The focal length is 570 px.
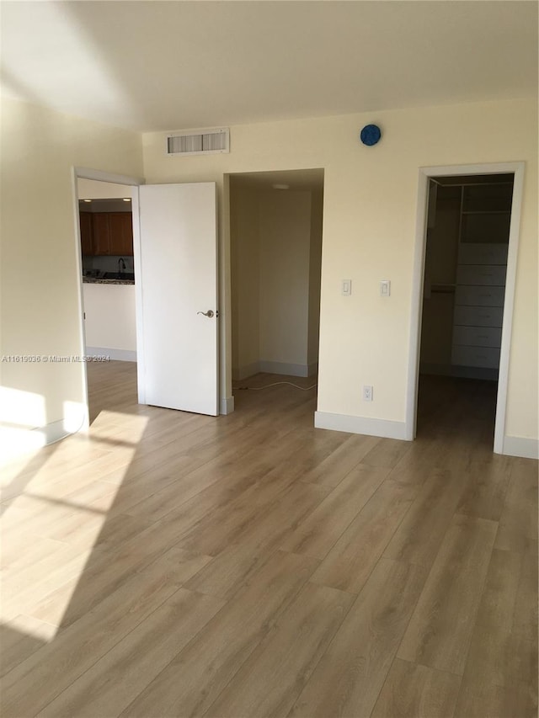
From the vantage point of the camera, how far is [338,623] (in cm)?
232

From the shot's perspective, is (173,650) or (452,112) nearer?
(173,650)

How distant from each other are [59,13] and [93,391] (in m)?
4.06

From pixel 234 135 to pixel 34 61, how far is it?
6.15ft

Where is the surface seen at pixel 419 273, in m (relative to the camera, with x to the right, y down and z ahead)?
(1.12, -0.64, 4.27)

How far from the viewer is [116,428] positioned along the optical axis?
4762 mm

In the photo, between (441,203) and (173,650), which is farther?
(441,203)

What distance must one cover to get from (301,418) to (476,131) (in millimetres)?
2658

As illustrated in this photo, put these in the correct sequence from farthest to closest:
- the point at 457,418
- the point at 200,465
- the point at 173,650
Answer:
the point at 457,418 > the point at 200,465 > the point at 173,650

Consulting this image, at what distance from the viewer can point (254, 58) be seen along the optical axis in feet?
9.95

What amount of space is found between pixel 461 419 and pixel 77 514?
11.0ft

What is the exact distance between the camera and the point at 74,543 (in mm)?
2914

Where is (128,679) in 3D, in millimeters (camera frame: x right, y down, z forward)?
(-493, 1121, 1994)

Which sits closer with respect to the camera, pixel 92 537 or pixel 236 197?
pixel 92 537

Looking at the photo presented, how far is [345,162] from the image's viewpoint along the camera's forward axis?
4.37 meters

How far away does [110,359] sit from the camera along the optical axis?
758 centimetres

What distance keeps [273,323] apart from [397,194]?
292 centimetres

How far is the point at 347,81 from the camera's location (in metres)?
3.43

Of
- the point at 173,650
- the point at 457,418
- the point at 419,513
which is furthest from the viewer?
the point at 457,418

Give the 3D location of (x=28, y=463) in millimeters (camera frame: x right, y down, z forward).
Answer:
(-1680, 727, 3977)

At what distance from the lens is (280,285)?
679 centimetres

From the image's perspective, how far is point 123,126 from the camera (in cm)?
479

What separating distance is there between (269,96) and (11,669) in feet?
11.3
